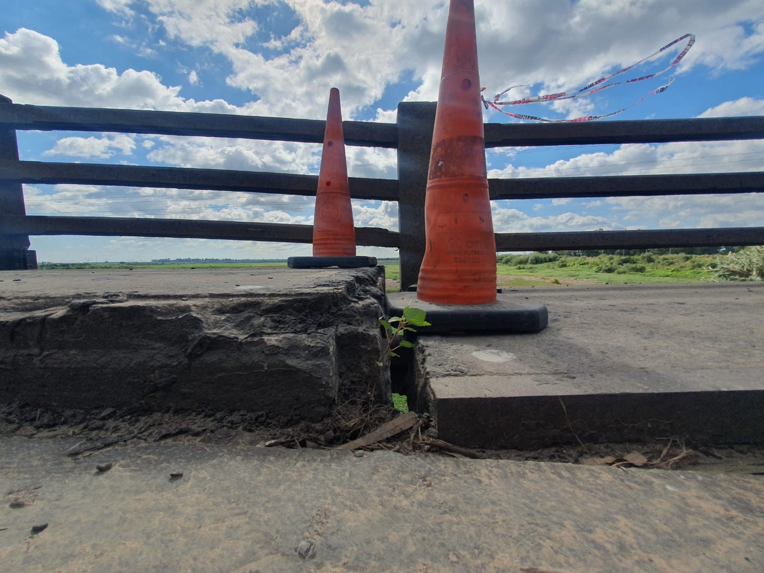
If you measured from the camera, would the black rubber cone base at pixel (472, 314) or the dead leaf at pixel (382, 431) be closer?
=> the dead leaf
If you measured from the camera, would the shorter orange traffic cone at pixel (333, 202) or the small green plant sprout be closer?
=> the small green plant sprout
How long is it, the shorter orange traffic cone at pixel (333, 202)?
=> approximately 31.1 inches
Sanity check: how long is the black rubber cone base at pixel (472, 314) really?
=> approximately 15.4 inches
